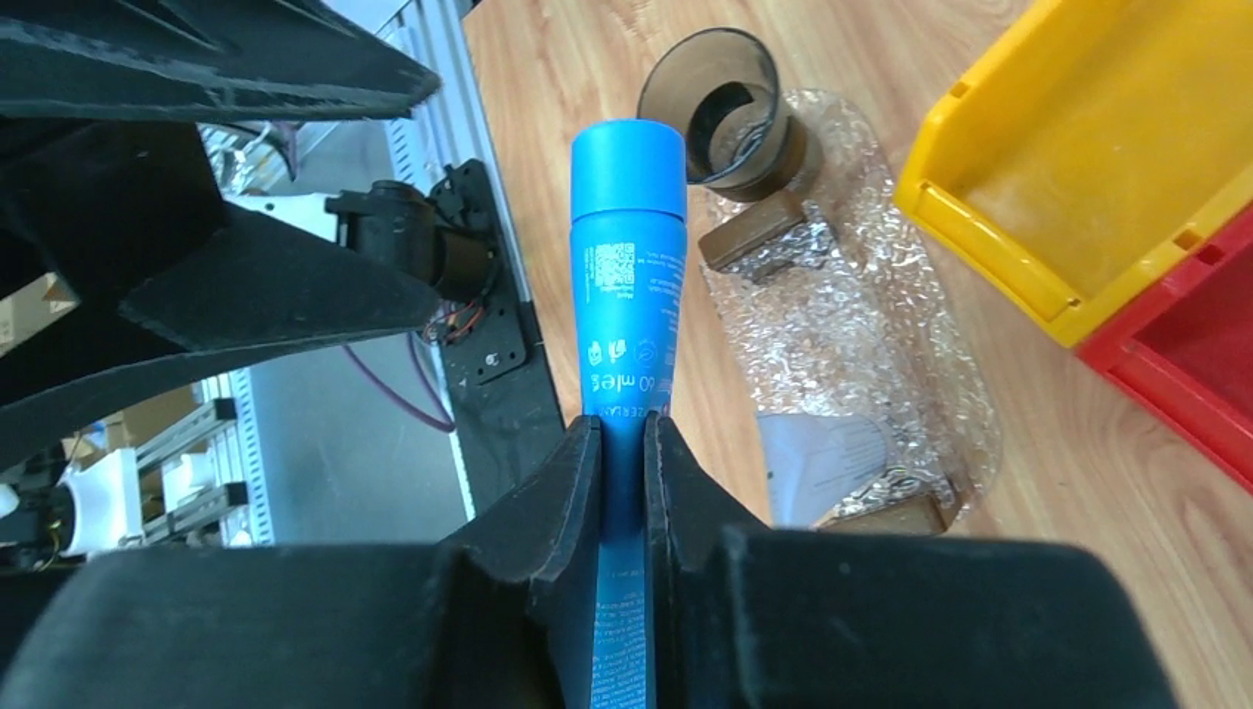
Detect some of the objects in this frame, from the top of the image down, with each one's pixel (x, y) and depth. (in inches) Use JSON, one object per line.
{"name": "brown transparent cup", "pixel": [720, 89], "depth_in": 14.8}
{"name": "yellow plastic bin", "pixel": [1095, 146], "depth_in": 12.9}
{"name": "clear plastic bag", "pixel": [845, 312], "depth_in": 14.1}
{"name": "red plastic bin", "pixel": [1182, 347], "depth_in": 12.0}

